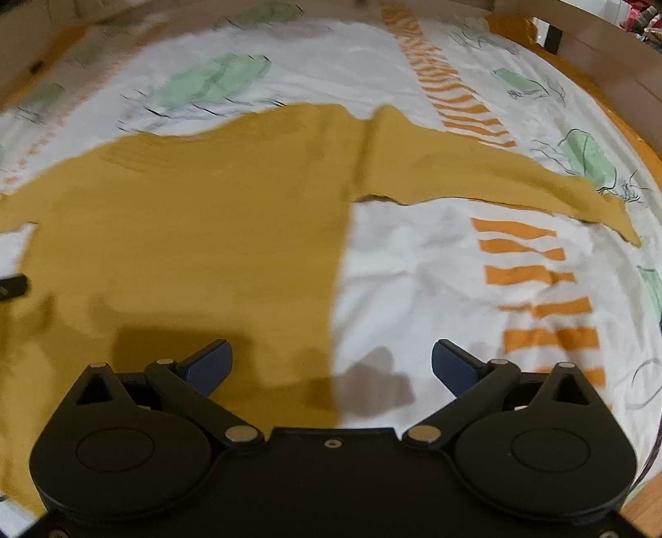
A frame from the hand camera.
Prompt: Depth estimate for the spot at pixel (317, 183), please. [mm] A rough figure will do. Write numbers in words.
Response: Two hundred seventy millimetres.

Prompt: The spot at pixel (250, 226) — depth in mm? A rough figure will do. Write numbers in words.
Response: Two hundred forty-seven millimetres.

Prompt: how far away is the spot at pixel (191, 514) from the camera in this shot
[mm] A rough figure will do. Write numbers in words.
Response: Thirty-three millimetres.

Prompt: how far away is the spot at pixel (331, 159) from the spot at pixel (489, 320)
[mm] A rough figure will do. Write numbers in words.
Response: Two hundred one millimetres.

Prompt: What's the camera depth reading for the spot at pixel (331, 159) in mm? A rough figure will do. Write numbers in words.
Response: Two hundred eighty-six millimetres.

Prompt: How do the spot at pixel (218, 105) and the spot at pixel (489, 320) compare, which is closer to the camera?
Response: The spot at pixel (489, 320).

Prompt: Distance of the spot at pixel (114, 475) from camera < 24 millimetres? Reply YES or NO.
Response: NO.

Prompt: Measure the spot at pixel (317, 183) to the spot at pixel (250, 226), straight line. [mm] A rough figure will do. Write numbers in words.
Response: Seventy-two millimetres.

